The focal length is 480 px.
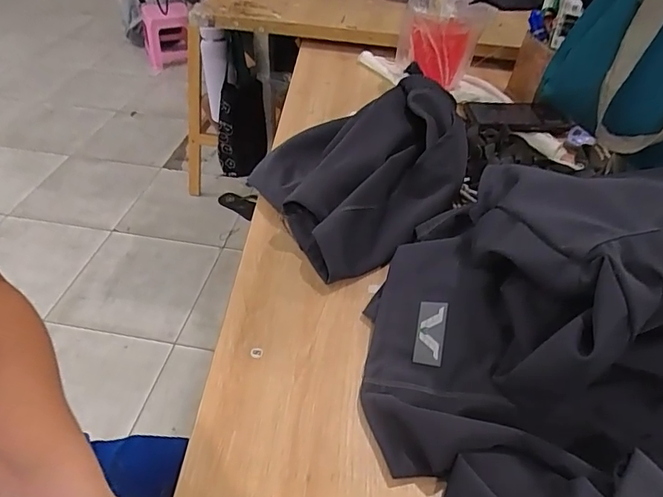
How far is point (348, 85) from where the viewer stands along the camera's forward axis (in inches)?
39.18

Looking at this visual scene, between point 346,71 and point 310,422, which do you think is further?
point 346,71

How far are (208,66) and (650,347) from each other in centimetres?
119.6

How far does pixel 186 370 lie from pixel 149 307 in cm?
26.1

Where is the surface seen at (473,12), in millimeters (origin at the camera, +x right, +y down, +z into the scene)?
(223, -373, 753)

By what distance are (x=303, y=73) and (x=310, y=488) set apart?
943mm

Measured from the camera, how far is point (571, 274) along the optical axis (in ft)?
1.155

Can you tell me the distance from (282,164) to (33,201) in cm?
157.9

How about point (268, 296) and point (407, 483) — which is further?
point (268, 296)

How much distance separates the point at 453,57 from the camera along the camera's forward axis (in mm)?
813

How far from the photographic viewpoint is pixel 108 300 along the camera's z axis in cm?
144.0

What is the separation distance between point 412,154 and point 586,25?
22.3cm

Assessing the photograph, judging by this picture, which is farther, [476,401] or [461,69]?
[461,69]

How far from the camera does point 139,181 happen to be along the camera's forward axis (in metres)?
1.919

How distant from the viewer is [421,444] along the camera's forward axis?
0.371 m

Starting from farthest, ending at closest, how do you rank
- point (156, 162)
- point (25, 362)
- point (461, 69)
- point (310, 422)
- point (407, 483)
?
point (156, 162) > point (461, 69) > point (310, 422) > point (407, 483) > point (25, 362)

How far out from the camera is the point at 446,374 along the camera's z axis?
418 millimetres

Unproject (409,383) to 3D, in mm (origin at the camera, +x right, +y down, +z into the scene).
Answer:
(69, 120, 421)

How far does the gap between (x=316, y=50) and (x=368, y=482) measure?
2.804 feet

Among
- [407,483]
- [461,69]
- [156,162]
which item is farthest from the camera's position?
[156,162]

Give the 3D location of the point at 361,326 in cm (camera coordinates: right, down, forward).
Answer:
(3.0, 7.7, 47.5)

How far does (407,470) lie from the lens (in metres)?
0.369

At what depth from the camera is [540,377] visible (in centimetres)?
34.3
